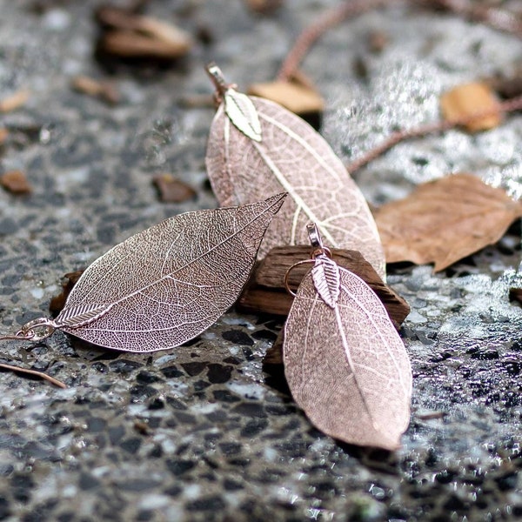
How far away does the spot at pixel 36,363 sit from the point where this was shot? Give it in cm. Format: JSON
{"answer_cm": 28.3}

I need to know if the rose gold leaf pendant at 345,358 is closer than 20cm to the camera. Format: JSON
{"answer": false}

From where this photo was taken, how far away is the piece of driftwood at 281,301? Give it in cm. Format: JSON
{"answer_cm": 29.4}

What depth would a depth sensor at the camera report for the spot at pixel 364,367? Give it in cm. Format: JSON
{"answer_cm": 26.6}

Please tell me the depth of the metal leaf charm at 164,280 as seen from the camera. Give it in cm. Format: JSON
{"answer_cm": 28.6}

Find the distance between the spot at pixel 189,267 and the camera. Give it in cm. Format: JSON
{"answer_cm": 28.6}

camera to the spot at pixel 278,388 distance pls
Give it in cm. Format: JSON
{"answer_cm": 27.8}

